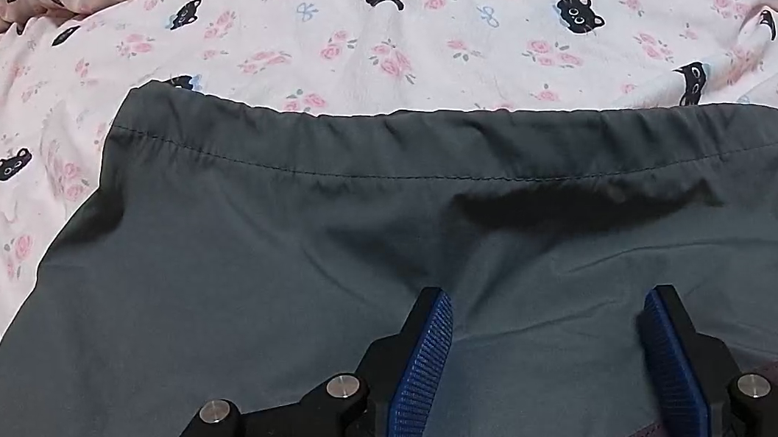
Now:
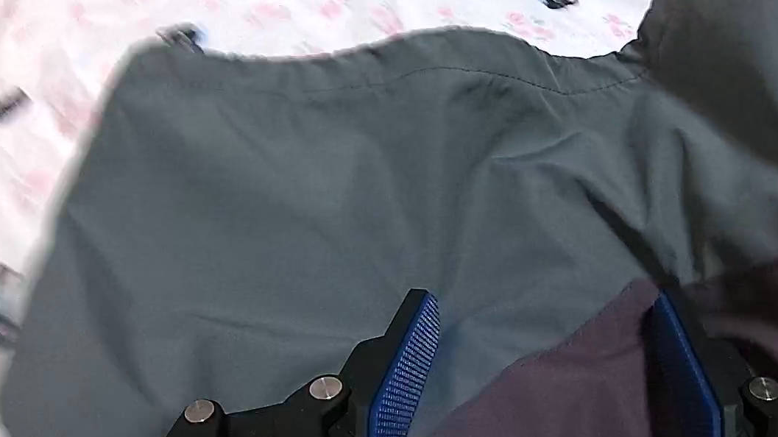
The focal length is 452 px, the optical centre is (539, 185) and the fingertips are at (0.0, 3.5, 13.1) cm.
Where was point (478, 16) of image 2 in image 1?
[495, 47]
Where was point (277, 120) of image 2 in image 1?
[276, 168]
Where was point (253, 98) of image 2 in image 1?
[250, 147]
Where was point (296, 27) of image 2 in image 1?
[296, 72]
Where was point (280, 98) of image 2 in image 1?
[279, 147]
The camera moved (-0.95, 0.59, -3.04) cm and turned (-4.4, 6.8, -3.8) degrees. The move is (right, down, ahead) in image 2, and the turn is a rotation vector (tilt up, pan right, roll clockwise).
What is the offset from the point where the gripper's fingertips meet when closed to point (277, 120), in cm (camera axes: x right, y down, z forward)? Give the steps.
Match in image 1: (276, 168)
Lens distortion: too large to triangulate
Depth ≈ 12.2 cm
Right of the camera ≈ -8.1 cm
Down from the camera ≈ -2.0 cm
Offset = (right, down, depth) − fingertips = (-8.1, -2.0, 12.2) − (0.0, 3.5, 13.1) = (-8.1, -5.5, -0.9) cm
Between the fingers? no
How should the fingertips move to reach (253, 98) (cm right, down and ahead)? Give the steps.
Match in image 1: (250, 147)
Lens distortion: too large to triangulate
Depth ≈ 12.2 cm
Right of the camera ≈ -9.2 cm
Down from the camera ≈ -2.8 cm
Offset = (right, down, depth) − fingertips = (-9.2, -2.8, 12.2) − (0.0, 3.5, 13.1) = (-9.2, -6.3, -0.9) cm
Between the fingers? no
